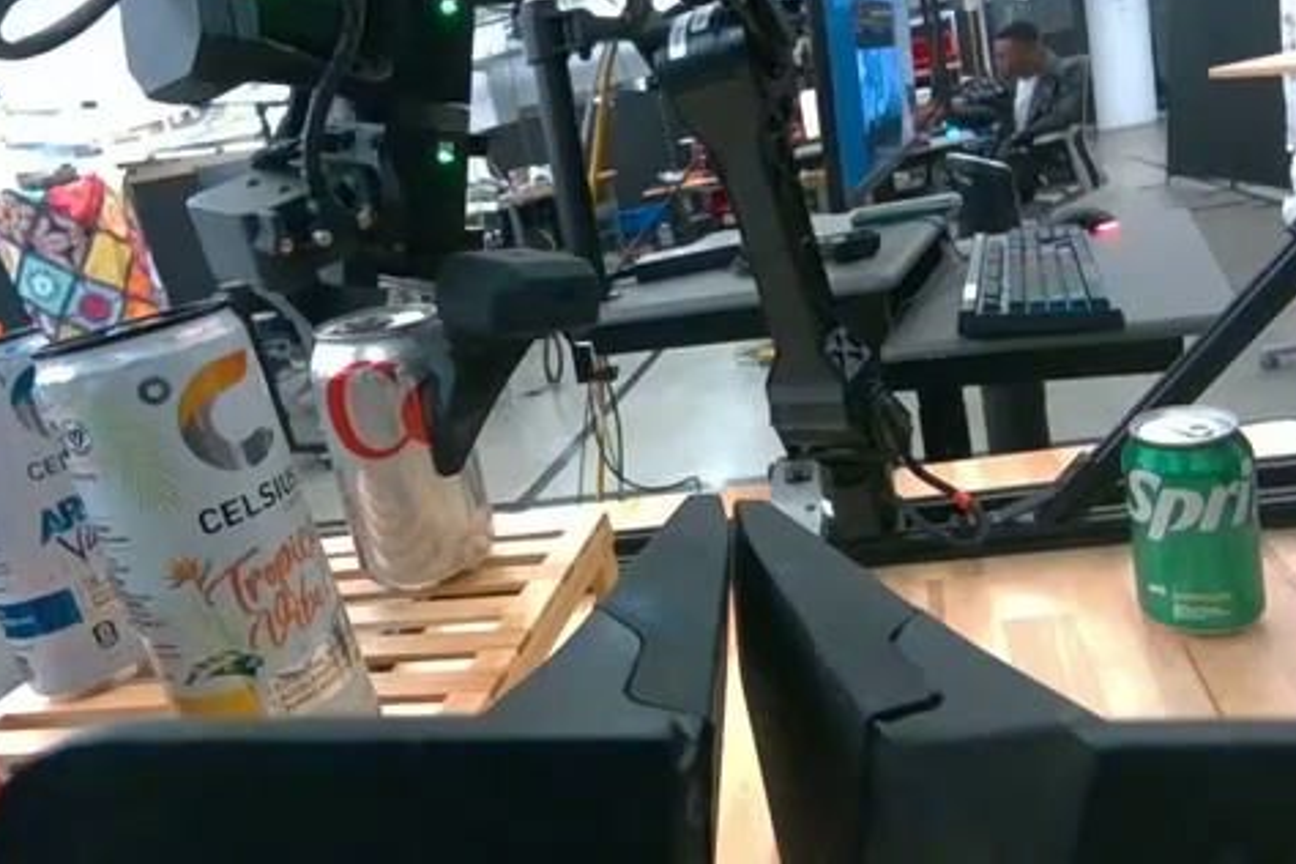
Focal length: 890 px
Input: How long does the green can at (1190,455) measure from end to end? Tell me briefly.
Output: I'd guess 12.8 cm.
Input: closer to camera: the green can at (1190,455) or the tall white can at (157,400)? Tell me briefly.
Output: Looks like the tall white can.
Input: What is the direct line distance between the tall white can at (157,400) and the green can at (1190,455)? Tell me briefly.
Output: About 49.4 cm apart.
